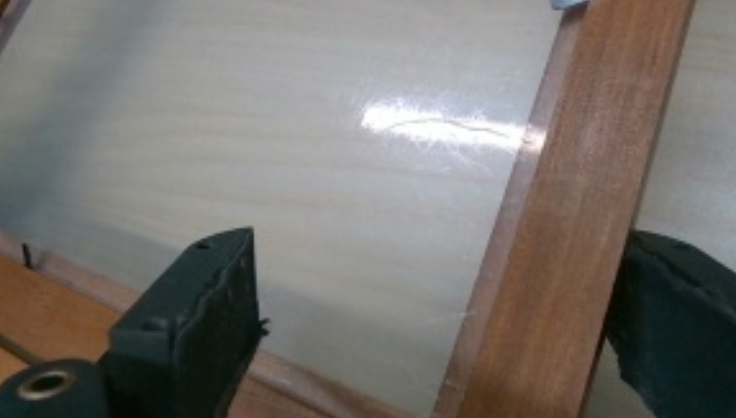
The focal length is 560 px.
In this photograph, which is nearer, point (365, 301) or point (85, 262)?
point (365, 301)

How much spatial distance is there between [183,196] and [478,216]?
0.370ft

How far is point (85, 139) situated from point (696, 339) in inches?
9.79

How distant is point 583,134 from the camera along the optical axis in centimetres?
9.1

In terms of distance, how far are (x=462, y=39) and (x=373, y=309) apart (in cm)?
9.2

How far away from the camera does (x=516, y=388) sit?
81 mm

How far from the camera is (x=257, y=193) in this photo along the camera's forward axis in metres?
0.194

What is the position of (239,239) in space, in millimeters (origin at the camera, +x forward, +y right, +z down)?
(95, -22, 5)

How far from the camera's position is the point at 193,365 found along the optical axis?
70 millimetres

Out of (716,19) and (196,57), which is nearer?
(716,19)

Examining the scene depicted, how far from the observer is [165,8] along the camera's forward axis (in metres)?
0.263

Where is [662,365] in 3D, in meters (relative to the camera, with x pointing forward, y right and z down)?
(0.078, 0.042, 0.022)

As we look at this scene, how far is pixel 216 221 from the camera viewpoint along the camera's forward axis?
0.197 meters

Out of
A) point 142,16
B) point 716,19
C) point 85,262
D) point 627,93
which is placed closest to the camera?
point 627,93

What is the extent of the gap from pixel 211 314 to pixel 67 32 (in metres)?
0.273

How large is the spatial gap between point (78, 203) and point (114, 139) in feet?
0.101

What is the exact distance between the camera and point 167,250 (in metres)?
0.201

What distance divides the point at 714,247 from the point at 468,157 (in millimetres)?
68

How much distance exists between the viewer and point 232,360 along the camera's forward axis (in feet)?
0.278

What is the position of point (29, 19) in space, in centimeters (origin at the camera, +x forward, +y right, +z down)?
(31.5, -18.7, -10.5)

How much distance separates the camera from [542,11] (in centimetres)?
17.4

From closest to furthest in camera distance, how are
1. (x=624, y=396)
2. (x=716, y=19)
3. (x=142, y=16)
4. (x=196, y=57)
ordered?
(x=624, y=396) < (x=716, y=19) < (x=196, y=57) < (x=142, y=16)

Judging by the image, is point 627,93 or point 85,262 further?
point 85,262
